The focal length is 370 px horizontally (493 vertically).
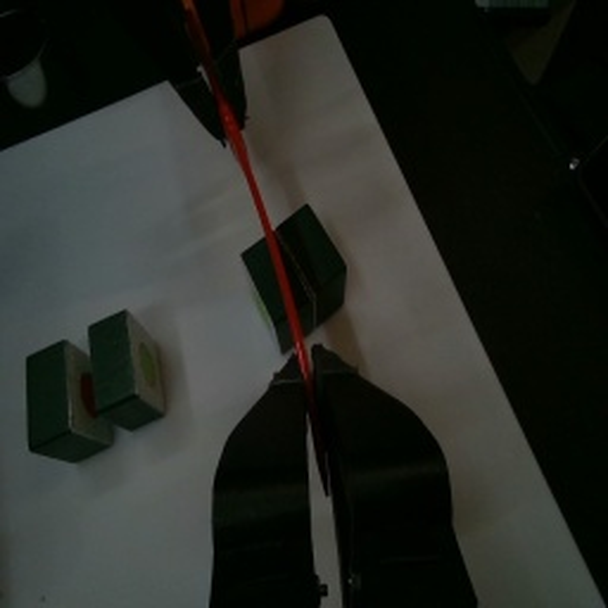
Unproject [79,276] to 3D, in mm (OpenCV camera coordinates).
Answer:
(-144, -13, 230)

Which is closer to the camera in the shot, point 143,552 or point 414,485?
point 414,485

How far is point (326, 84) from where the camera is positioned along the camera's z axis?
0.261 metres

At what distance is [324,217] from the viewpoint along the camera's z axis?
0.228 meters

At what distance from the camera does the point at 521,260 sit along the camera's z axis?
20.9 centimetres

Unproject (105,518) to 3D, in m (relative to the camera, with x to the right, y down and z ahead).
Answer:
(-0.102, 0.082, 0.184)

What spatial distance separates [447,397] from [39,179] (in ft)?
0.953

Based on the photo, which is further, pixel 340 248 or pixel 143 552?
pixel 340 248

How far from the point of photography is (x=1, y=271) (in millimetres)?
237

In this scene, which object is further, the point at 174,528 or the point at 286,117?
the point at 286,117

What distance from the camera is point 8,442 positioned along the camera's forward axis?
202 millimetres

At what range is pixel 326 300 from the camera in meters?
0.185

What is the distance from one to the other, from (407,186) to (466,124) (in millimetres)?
57

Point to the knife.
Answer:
[248, 179]

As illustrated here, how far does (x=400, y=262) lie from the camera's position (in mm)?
214

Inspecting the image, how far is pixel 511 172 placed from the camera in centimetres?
22.8

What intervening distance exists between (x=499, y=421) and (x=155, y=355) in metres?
0.183

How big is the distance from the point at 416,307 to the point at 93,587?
196mm
